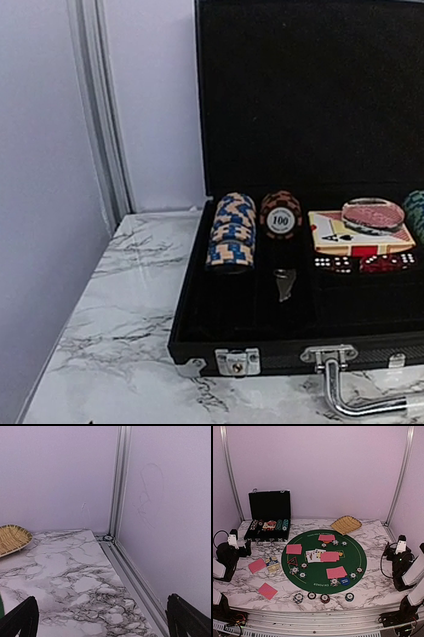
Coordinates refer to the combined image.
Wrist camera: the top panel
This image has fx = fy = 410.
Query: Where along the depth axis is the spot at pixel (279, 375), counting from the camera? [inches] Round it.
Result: 10 in
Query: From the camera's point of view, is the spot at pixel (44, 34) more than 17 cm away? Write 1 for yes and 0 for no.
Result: 1
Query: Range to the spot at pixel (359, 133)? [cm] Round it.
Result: 39 cm
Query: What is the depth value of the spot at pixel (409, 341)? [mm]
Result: 226 mm
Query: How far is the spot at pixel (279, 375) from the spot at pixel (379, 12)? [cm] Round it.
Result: 34 cm
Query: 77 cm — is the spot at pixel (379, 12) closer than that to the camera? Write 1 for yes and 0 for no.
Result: 1
